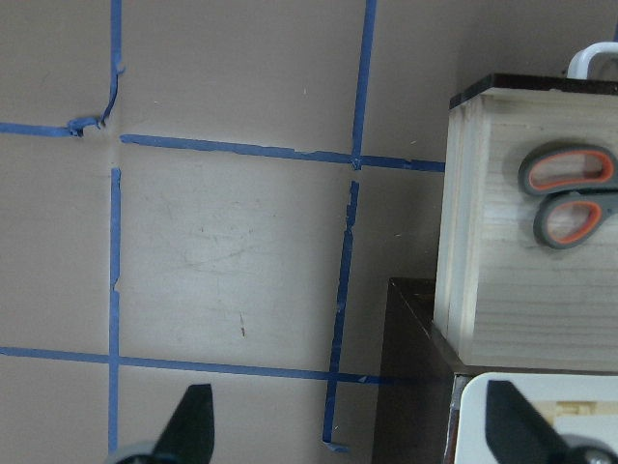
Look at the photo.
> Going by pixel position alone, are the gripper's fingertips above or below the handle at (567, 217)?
In the picture, the gripper's fingertips are below the handle at (567, 217).
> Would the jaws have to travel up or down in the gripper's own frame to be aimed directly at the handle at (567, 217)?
You'd move up.
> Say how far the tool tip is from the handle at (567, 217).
27.1cm in a straight line.
